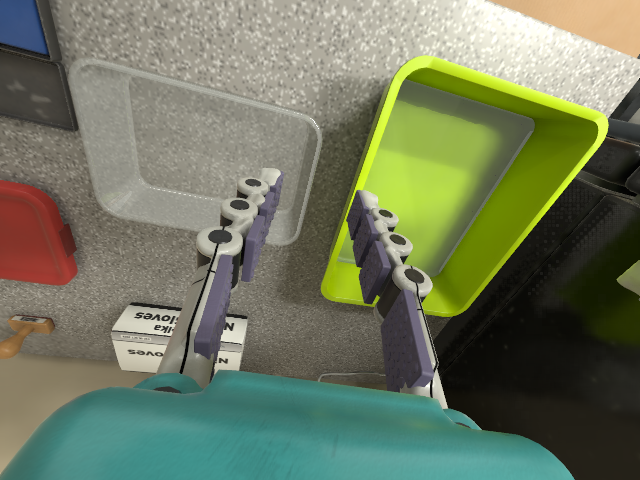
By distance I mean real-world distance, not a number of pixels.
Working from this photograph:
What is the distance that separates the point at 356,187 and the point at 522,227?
22.6cm

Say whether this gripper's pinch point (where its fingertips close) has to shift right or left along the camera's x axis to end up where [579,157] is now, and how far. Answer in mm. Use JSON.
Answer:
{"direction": "right", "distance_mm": 282}

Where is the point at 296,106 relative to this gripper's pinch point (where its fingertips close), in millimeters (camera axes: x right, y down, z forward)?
(-26, -145, 173)

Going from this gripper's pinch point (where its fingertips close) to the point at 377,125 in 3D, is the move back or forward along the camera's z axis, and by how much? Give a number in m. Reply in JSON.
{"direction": "forward", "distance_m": 0.109}

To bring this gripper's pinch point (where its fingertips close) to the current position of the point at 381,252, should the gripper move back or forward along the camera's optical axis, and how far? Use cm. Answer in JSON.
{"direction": "back", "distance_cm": 3.9}

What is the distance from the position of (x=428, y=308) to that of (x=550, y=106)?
11.43 inches

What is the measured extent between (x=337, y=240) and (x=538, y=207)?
246 mm

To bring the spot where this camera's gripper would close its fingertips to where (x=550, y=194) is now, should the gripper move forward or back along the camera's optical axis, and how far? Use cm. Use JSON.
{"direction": "forward", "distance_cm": 16.4}

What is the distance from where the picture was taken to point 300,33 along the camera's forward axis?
283 millimetres

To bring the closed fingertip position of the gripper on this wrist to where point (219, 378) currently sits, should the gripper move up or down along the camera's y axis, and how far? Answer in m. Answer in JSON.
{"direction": "down", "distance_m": 0.040}

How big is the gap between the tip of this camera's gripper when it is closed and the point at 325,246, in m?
0.294

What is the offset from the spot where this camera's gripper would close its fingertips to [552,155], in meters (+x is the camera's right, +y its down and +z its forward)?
(0.276, -0.084, 0.166)

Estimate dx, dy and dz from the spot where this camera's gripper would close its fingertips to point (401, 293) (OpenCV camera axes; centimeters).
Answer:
(3.1, 3.5, -5.4)

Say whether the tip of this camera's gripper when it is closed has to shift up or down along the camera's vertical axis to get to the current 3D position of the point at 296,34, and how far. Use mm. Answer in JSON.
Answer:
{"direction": "up", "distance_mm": 201}

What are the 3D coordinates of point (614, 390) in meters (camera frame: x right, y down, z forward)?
(0.363, 0.186, 0.330)

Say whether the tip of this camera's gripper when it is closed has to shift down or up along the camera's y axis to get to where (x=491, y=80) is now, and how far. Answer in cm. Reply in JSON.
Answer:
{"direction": "up", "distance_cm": 12.8}

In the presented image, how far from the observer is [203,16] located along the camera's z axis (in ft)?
0.889

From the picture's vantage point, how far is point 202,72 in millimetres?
298

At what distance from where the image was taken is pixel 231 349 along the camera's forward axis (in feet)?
1.572

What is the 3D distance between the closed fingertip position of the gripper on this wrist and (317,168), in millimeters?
233
